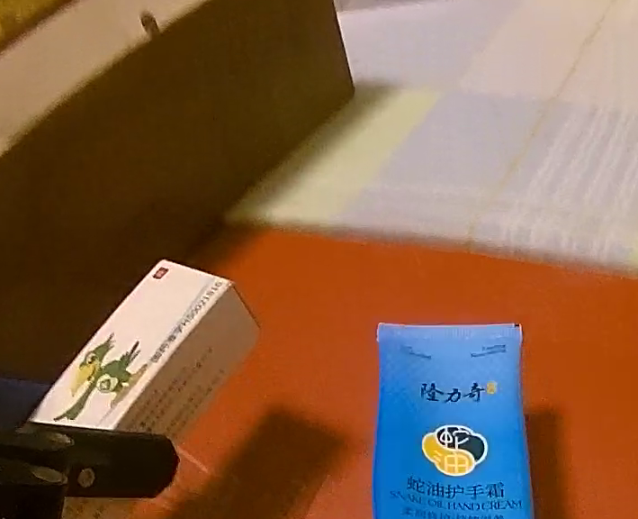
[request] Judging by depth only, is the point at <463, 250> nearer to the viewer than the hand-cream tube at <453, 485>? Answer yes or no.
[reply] no
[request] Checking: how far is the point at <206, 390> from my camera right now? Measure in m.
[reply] 0.211 m
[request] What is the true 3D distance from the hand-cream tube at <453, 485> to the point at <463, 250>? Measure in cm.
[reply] 17.6 cm
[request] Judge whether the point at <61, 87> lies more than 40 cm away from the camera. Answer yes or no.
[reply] yes
